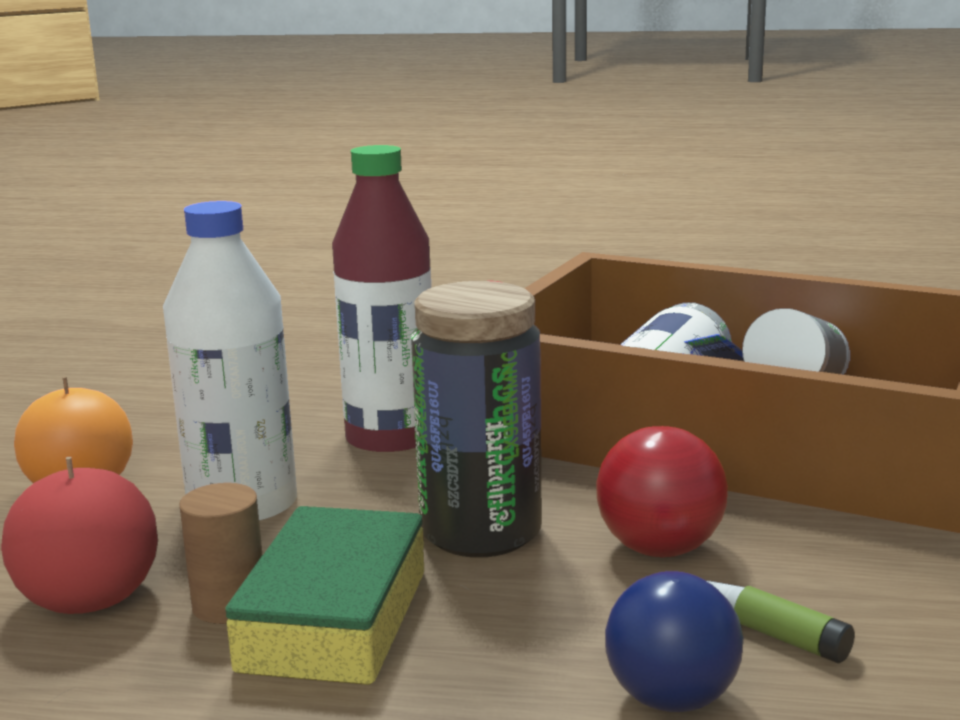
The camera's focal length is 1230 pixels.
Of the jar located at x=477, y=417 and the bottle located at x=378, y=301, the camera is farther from the bottle.
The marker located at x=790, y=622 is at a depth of 0.547 meters.
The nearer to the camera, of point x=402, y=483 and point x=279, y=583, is point x=279, y=583.
